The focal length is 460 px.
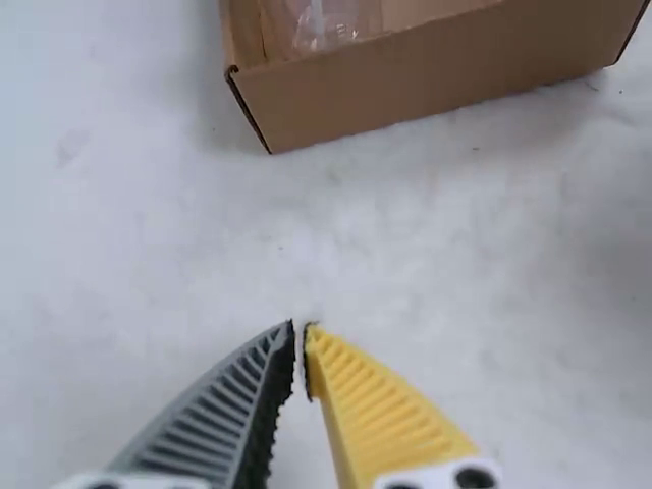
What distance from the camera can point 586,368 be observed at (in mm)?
152

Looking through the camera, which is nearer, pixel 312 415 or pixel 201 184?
pixel 312 415

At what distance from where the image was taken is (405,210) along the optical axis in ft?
0.62

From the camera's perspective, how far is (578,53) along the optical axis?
0.18 meters

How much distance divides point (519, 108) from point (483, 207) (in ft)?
0.17

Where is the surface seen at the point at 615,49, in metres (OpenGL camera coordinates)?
(0.116, 0.078, -0.183)

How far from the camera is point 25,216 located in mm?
228

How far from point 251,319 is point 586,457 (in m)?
0.12

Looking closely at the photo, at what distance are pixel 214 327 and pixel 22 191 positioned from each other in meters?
0.14

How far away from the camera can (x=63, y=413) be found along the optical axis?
0.584 ft

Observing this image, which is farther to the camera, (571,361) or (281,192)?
(281,192)

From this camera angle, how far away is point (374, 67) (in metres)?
0.18

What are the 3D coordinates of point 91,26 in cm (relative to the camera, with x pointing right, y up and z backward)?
(-14.7, 13.7, -28.9)

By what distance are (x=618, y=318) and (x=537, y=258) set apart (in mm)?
33

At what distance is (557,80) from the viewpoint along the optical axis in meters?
0.20

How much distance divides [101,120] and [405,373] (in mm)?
206

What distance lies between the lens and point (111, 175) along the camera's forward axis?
9.06 inches

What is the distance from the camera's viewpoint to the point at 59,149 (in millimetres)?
245

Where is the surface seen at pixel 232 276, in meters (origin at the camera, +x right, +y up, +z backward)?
(-0.039, -0.013, -0.192)

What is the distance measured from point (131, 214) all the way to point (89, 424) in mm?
92
